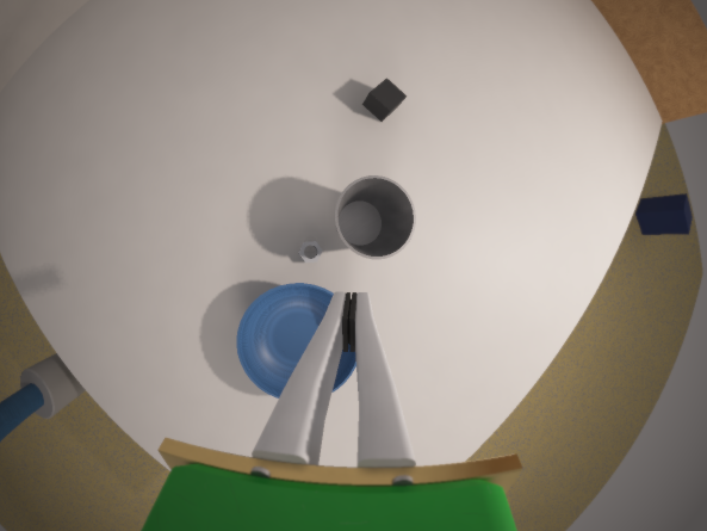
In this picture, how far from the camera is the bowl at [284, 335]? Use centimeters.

approximately 38.0 centimeters

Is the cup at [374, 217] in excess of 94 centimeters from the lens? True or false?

false

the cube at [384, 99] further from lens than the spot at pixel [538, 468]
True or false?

false

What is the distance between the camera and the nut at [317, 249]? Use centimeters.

approximately 37.5 centimeters

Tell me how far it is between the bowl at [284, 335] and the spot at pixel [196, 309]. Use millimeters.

approximately 121 millimeters

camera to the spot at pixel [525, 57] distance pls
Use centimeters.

approximately 46.1 centimeters

